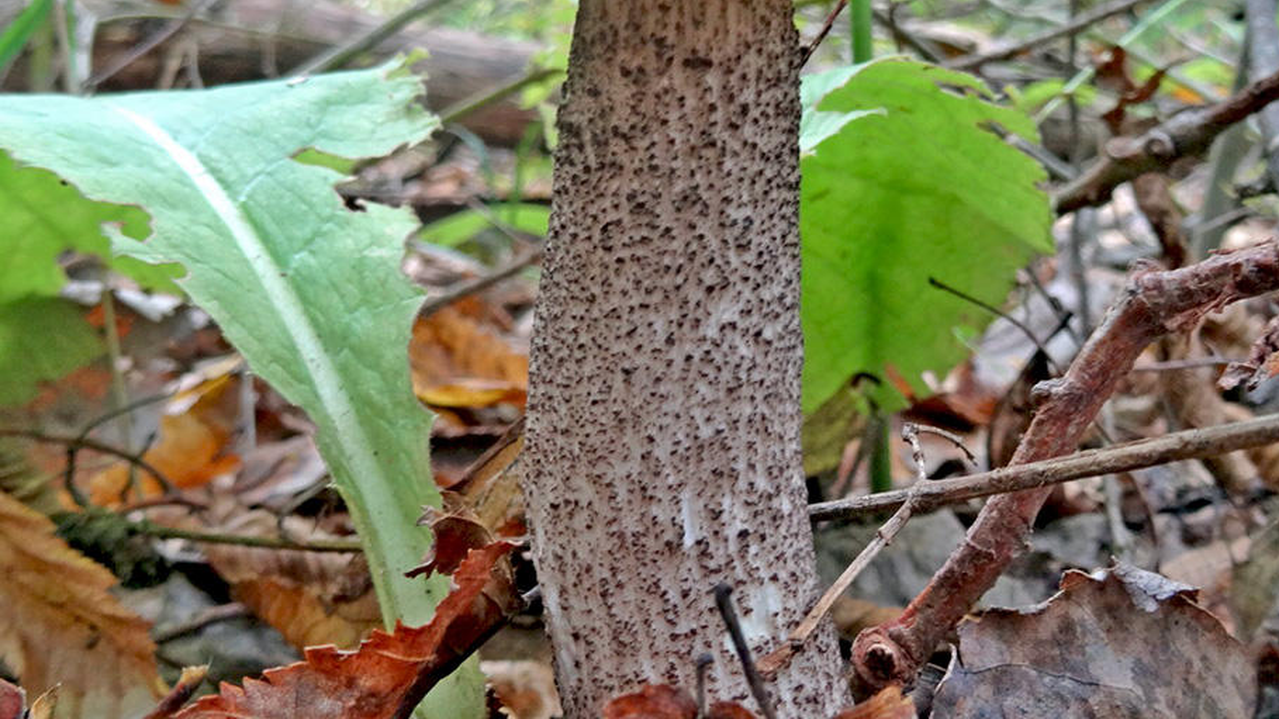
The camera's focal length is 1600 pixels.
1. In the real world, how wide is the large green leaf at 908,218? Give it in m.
0.060 meters
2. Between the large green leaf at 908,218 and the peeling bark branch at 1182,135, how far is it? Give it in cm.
5.3 centimeters
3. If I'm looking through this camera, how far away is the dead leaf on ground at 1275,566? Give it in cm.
25.9 centimeters
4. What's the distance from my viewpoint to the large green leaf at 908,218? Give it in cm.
30.8 centimeters
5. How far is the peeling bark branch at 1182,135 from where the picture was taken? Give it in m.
0.293 meters
